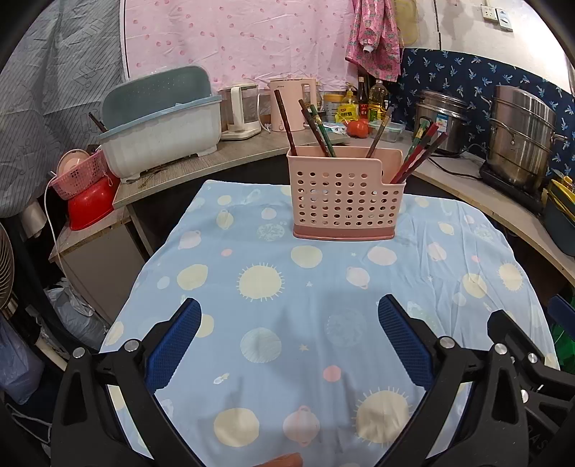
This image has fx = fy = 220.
What depth would a depth sensor at the camera report for the point at (131, 209)? I need it in cm. Reply in plain English.
It's 51.2 cm away.
In this picture, how far from the camera is the point at (361, 319)? I need it in cm. Reply in plain English.
That's 24.7 cm.
distance from camera to the point at (254, 79)? I need it in cm. Reply in plain English.
About 79.6 cm.
I need the actual distance from the point at (131, 209) to the point at (361, 319), not the on-screen one. I need it in cm. Reply in plain English.
roughly 62.0 cm
Tell me if the point at (431, 315) is nearer to the camera than 10 cm. (Y/N)
N
What distance is the point at (375, 114) from the camera at? I need it in cm. Reply in plain English.
Somewhere near 93.7 cm.
Work out how far the point at (168, 158) is from the camera's viewpoint. I need it in cm. Reply in plain English.
About 57.5 cm from the camera.
